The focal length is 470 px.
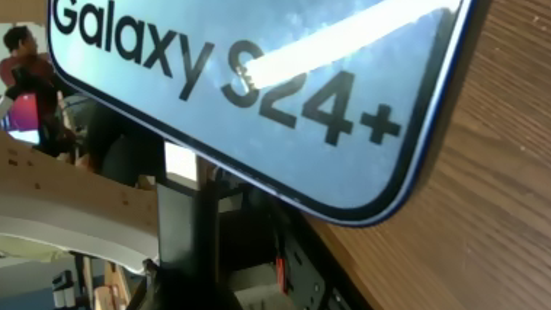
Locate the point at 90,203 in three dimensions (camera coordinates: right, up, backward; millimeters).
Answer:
(-141, -37, -346)

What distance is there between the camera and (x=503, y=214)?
0.31m

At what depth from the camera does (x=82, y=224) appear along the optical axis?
1.125 ft

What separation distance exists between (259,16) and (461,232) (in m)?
0.32

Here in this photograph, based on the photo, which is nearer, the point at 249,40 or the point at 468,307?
the point at 249,40

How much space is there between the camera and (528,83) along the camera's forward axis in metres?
0.29

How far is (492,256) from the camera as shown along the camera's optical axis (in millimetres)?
326

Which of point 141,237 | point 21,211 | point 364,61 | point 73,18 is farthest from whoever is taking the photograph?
point 141,237

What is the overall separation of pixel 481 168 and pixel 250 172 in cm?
28.7

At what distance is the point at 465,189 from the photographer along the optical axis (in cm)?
33.4

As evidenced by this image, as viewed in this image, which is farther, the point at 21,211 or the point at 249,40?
the point at 21,211

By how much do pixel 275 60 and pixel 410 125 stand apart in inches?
0.73

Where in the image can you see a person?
(23,60)

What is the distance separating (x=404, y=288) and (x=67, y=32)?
36.8 cm

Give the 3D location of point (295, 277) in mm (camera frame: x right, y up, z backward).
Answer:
(18, -124, -500)

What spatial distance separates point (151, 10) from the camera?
7.1 centimetres

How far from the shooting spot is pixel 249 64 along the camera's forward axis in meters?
0.06

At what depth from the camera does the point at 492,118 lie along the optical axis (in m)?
0.31
